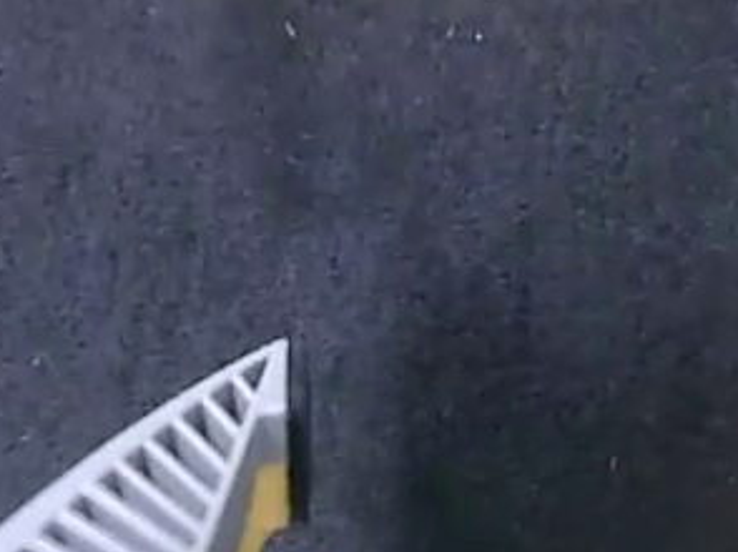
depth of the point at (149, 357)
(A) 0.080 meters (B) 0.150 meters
(B)
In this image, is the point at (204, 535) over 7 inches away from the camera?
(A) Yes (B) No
(B)
